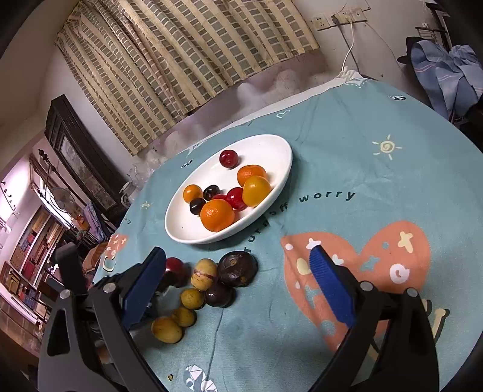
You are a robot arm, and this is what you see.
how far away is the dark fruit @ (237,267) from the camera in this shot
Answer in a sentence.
The dark fruit @ (237,267) has a depth from the camera of 18.6 cm.
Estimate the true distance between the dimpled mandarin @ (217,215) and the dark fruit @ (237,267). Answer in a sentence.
A string stretched from the dimpled mandarin @ (217,215) to the dark fruit @ (237,267) would measure 7.6 cm.
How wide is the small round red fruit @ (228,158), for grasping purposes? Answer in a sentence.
The physical width of the small round red fruit @ (228,158) comes out to 3.8 cm.
